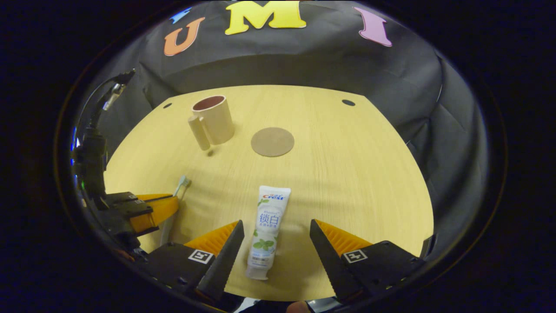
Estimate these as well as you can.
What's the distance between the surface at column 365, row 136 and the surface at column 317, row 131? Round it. Approx. 13 centimetres.
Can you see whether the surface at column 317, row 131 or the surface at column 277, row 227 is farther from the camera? The surface at column 317, row 131.
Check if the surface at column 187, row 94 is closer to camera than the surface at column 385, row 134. No.
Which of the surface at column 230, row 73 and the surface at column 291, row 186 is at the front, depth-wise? The surface at column 291, row 186.
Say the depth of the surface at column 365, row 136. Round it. Approx. 32 centimetres.
